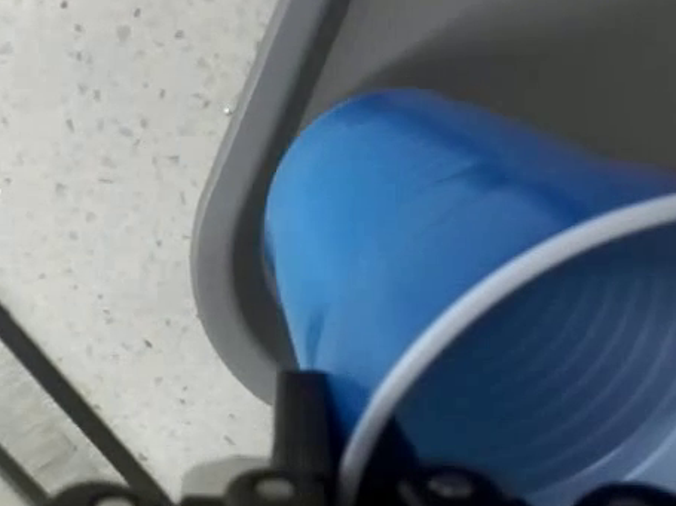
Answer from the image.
nearer of the spot at pixel (427, 270) and the spot at pixel (379, 48):
the spot at pixel (427, 270)
nearest to cam (the spot at pixel (346, 208)|the blue cup seen at (424, 214)):
the blue cup seen at (424, 214)
farther object (the spot at pixel (210, 468) | the spot at pixel (346, 161)):
the spot at pixel (210, 468)
the spot at pixel (150, 439) distance from lens:
33 cm
the spot at pixel (210, 468)–the blue cup seen at (424, 214) distance:
18 cm
distance from camera to the spot at pixel (557, 328):
22 cm
3D dist the spot at pixel (379, 48) to the spot at pixel (346, 208):
11 cm
